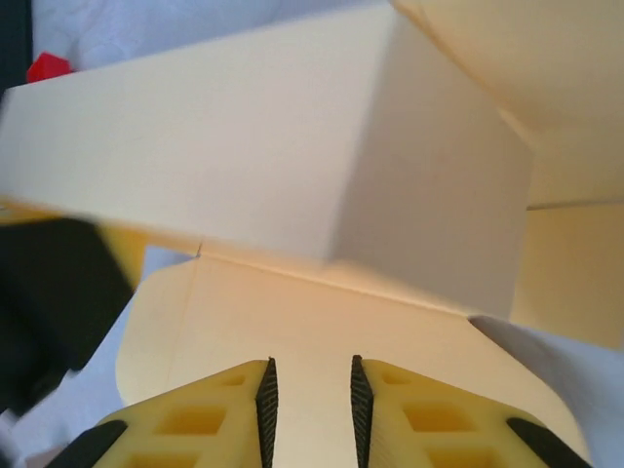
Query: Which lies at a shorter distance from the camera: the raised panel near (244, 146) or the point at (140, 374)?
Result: The raised panel near (244, 146).
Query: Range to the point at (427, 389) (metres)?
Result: Its depth is about 0.071 metres.
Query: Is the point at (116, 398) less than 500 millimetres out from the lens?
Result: yes
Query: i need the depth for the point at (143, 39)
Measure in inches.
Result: 10.4 inches from the camera.
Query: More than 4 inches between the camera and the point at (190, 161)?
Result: no
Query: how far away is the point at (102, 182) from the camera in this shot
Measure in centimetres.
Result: 9.4 centimetres, roughly.
